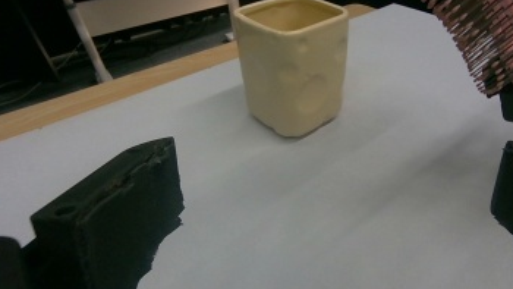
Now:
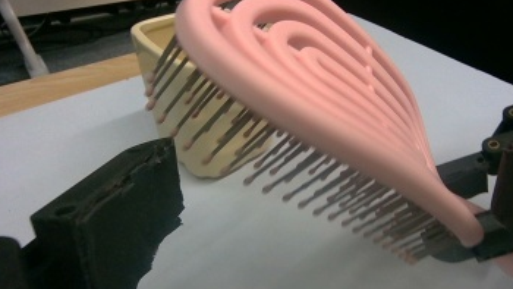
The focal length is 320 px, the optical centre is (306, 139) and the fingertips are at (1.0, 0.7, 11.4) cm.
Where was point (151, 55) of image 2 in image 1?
[258, 33]
